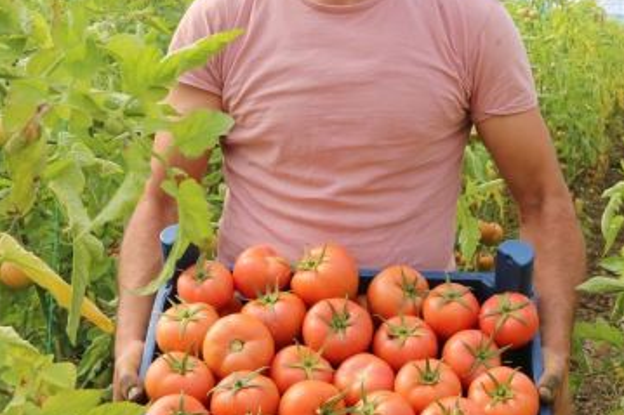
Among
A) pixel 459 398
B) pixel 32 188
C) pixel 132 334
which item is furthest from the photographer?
pixel 132 334

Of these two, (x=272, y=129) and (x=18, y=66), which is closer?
(x=18, y=66)

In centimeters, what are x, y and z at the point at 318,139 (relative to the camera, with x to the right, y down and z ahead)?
(1, -14, 205)

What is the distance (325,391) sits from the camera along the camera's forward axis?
1418 millimetres

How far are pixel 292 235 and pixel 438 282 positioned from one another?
15.0 inches

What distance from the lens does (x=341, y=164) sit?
2052 millimetres

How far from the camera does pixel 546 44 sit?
5.15 meters

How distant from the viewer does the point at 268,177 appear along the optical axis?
2.10m

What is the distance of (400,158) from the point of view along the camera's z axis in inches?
80.9

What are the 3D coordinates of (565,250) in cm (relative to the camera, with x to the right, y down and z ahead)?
(53, 9, 208)

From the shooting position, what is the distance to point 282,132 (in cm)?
207

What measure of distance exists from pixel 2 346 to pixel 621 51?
8346 mm

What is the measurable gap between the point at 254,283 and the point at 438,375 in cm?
40

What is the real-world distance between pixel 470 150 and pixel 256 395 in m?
2.25

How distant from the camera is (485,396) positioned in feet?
4.59

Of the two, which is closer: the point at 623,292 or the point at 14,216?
the point at 623,292

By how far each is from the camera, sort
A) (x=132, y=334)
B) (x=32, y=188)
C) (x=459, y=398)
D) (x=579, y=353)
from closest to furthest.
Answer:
(x=32, y=188) → (x=459, y=398) → (x=132, y=334) → (x=579, y=353)

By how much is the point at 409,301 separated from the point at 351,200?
465 millimetres

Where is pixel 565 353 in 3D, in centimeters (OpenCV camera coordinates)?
(45, 26, 178)

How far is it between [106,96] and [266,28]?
4.30ft

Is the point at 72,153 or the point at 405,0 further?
the point at 405,0

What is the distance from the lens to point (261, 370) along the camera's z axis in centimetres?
146

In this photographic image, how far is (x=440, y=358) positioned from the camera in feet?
5.08
